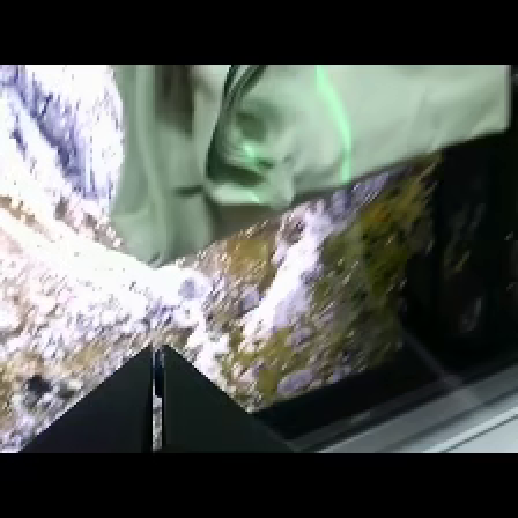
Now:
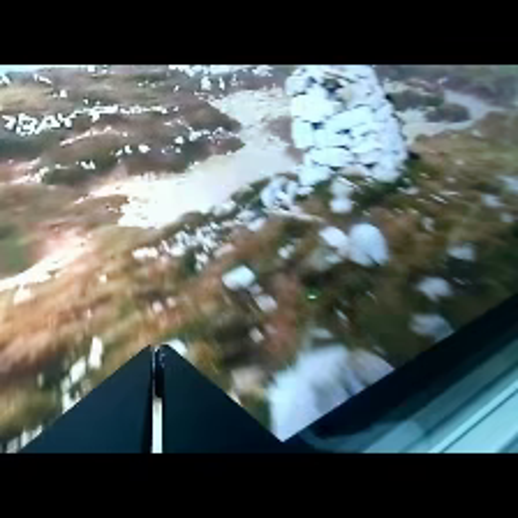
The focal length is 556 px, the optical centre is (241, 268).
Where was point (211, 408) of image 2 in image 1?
on the gripper
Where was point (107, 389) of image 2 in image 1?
on the gripper
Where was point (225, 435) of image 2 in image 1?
on the gripper
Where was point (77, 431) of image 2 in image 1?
on the gripper
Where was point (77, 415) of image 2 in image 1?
on the gripper
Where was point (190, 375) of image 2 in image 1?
on the gripper
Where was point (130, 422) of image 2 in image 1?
on the gripper
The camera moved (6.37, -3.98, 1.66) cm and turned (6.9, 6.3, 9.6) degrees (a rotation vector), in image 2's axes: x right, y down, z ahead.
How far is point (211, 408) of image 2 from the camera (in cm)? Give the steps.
In image 1: it moves with the camera, so can't triangulate
Depth by eye ≈ 11.9 cm
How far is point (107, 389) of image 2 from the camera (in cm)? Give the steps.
In image 1: it moves with the camera, so can't triangulate
Depth by eye ≈ 12.5 cm
